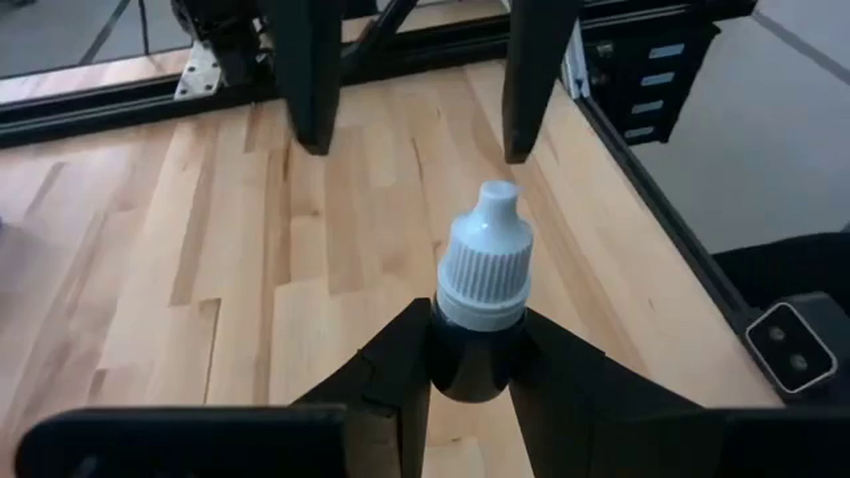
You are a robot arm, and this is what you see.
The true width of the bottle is 1.6 cm.
